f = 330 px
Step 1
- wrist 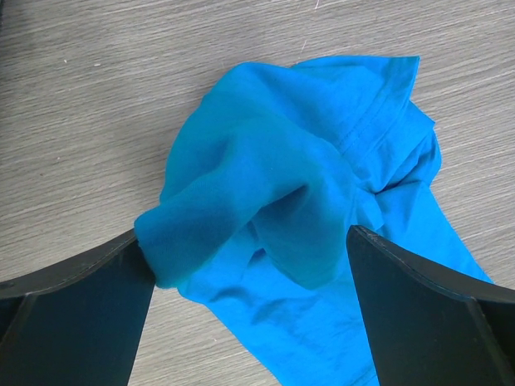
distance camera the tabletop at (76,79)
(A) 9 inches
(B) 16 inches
A

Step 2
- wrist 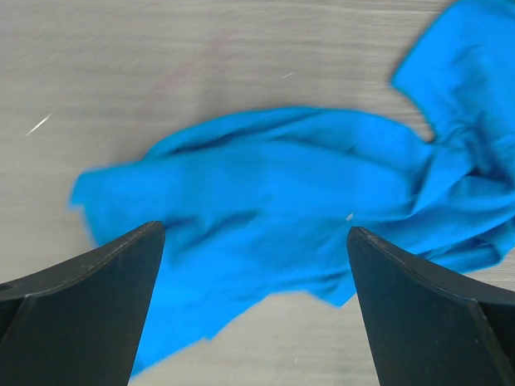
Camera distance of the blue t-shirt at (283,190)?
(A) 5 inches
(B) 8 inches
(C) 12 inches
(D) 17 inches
C

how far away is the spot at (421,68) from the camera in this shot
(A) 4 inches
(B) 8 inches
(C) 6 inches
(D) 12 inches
D

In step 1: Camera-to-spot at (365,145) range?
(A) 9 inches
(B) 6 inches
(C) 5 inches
A

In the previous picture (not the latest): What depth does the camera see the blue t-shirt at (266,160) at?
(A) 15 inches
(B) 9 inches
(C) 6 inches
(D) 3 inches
C

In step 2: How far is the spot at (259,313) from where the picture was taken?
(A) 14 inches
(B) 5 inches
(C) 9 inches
A

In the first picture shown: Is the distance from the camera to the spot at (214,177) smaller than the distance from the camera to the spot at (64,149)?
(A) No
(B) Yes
B

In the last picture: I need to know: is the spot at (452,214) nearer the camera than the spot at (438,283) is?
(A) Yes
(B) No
B

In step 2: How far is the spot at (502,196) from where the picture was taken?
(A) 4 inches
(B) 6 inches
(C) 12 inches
C

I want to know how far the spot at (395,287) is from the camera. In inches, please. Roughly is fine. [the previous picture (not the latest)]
4 inches

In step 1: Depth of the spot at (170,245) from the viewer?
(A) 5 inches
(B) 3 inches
A

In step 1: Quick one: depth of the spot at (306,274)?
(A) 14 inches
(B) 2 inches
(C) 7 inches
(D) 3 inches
C

